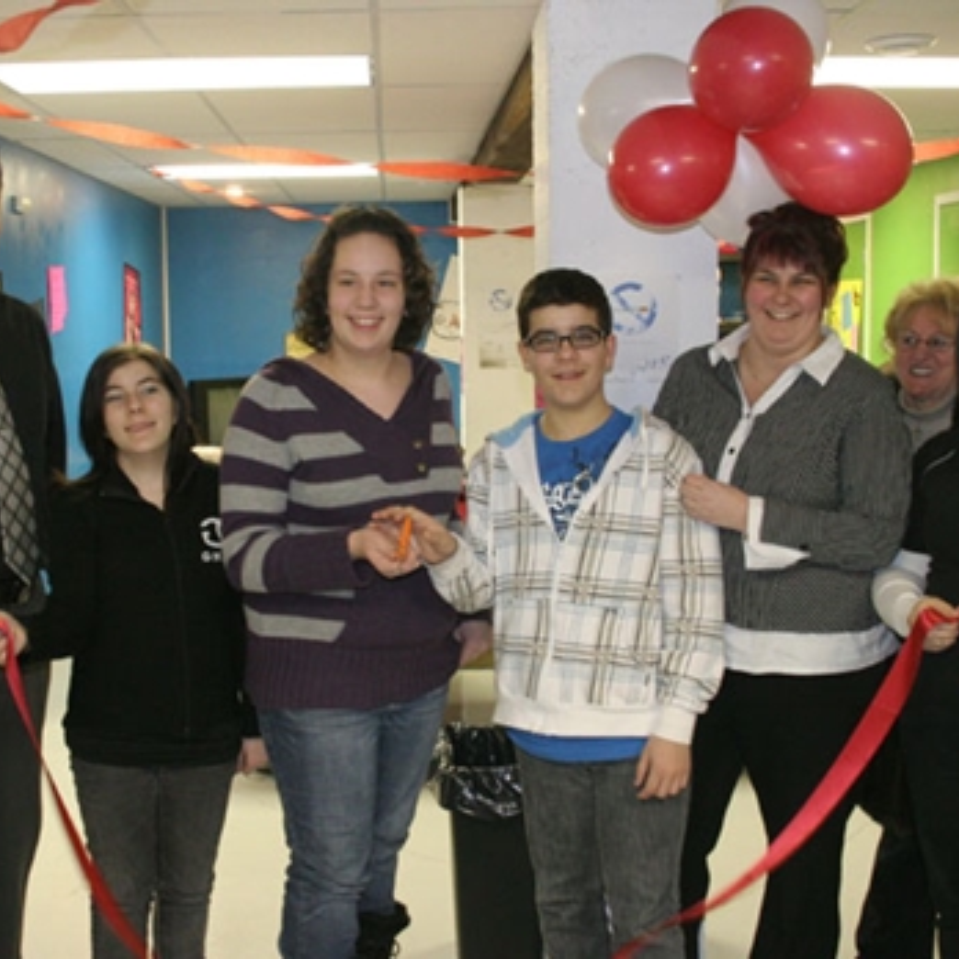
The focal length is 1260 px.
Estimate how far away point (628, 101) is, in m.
2.822
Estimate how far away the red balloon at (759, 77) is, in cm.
247.7
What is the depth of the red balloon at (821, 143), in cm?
251.6
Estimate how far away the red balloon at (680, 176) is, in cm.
261.1
